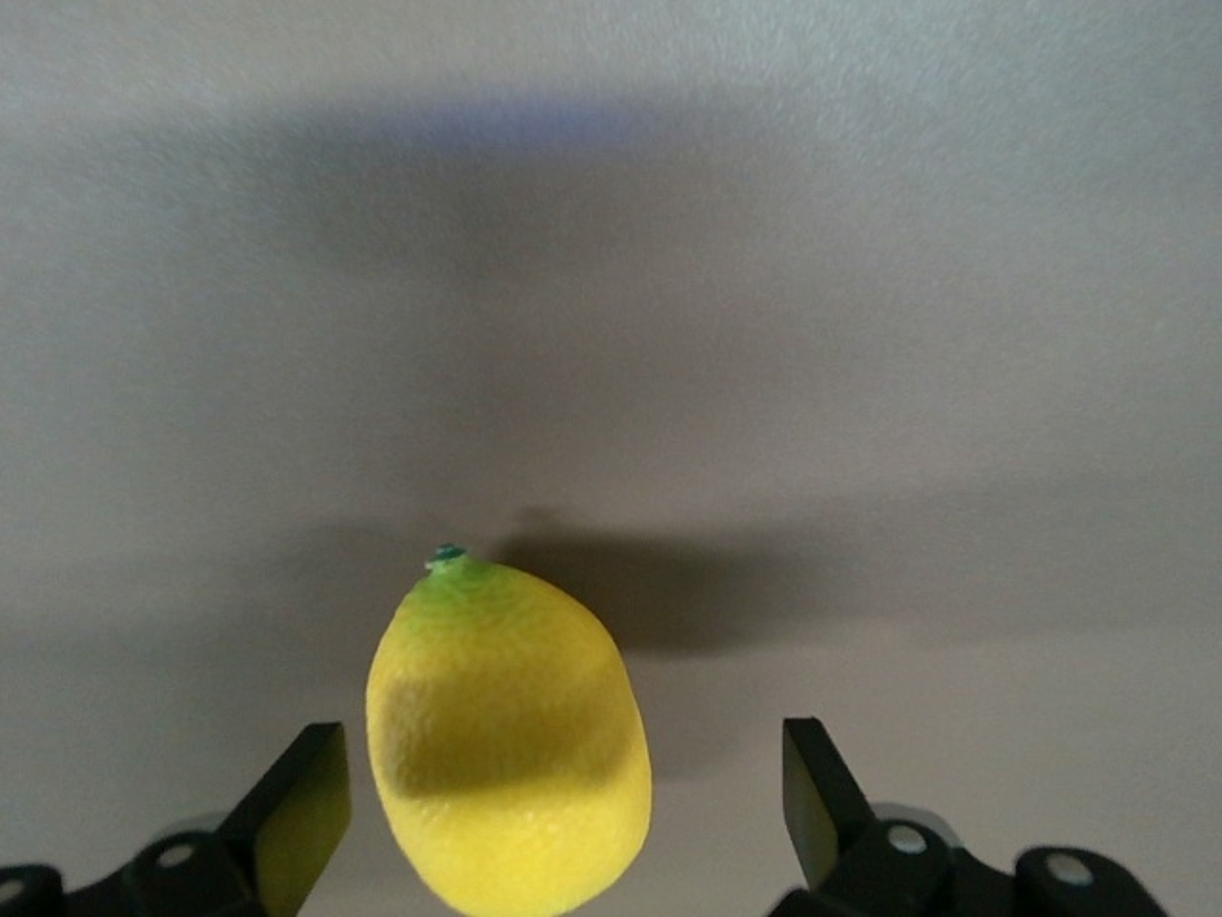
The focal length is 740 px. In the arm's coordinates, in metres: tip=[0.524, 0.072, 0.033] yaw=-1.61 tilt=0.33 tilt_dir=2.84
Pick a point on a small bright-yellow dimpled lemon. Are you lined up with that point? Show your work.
Small bright-yellow dimpled lemon: pixel (506, 747)
Where the gripper would land: (567, 730)
Gap right in the image ≈ -0.009 m
Gap up in the image ≈ 0.016 m, ignoring height (the point only appears below the landing spot because of the viewpoint)
Image right, in the arm's axes = (cos(yaw), sin(yaw)) = (cos(-1.61), sin(-1.61)) = (-0.039, -0.999)
Image up, in the arm's axes = (-sin(yaw), cos(yaw)) = (0.999, -0.039)
Move = gap right × image right + gap up × image up = -0.009 × (-0.039, -0.999) + 0.016 × (0.999, -0.039) = (0.016, 0.008) m
Goal = tip + move = (0.524, 0.072) + (0.016, 0.008) = (0.540, 0.080) m
Distance to move = √(0.016² + 0.008²) = 0.018 m
Lined up (within 0.02 m)? 0.018 < 0.02, so yes
